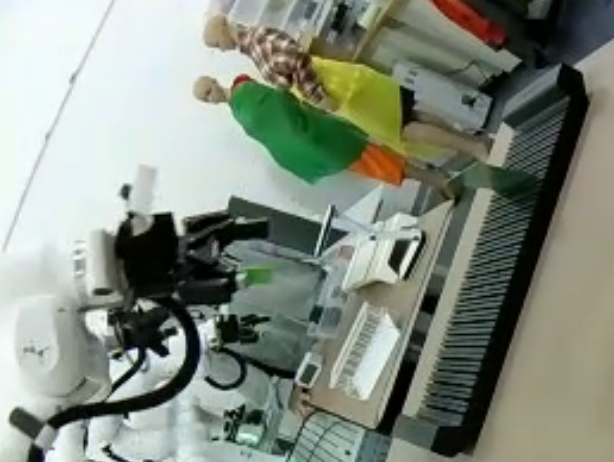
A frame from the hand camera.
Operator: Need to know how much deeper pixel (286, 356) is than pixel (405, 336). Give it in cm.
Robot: 128cm
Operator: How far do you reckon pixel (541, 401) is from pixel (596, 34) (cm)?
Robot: 354cm
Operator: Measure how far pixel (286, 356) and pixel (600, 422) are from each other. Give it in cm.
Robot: 271cm
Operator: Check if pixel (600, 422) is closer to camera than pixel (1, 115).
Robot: Yes
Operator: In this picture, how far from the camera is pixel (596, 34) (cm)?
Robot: 394cm
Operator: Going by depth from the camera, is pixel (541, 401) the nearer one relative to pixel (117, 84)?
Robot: Yes
